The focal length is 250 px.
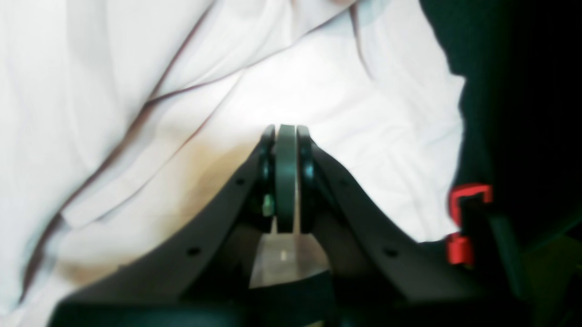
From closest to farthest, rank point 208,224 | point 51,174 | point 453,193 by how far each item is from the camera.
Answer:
point 208,224
point 51,174
point 453,193

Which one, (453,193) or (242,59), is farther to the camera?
(453,193)

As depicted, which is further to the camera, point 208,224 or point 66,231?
point 66,231

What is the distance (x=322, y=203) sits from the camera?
8.2cm

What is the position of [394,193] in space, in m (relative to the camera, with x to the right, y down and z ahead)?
(0.065, 0.018, 0.156)

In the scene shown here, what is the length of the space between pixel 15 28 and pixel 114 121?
5.3 centimetres

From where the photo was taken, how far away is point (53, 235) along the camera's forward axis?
0.121 m

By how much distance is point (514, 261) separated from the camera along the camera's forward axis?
142mm

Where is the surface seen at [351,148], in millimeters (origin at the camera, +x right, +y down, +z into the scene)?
(35, -9, 145)

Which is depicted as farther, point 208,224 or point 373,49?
point 373,49

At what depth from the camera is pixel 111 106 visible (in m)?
0.103

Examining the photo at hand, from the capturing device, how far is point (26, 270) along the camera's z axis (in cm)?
12.1

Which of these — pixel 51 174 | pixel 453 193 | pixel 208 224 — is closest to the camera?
pixel 208 224

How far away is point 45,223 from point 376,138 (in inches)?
6.86

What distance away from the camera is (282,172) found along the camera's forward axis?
8.8cm

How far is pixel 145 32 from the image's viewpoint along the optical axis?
0.097m

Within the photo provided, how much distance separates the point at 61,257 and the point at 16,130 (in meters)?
0.064

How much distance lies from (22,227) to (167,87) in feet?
0.321

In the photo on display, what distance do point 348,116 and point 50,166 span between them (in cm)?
14.9

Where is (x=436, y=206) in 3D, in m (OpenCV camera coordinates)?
(0.095, 0.028, 0.162)

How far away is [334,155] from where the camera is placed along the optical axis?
0.144 m

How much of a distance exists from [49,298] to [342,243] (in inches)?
6.13

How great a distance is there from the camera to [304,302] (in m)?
0.154
